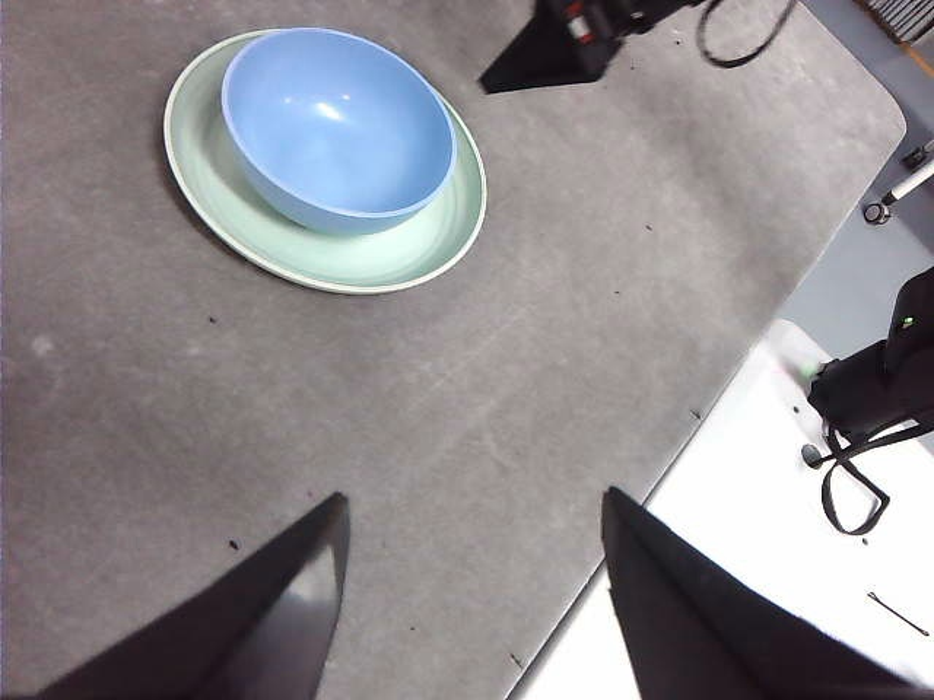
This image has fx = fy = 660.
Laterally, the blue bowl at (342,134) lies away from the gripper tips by 9.1 centimeters to the left.
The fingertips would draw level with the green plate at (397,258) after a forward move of 31.3 centimeters.
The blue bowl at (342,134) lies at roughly 43.9 centimeters from the camera.
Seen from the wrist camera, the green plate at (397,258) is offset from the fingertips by 5.3 centimeters to the left.
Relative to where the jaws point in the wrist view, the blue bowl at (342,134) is 5.1 centimeters up.
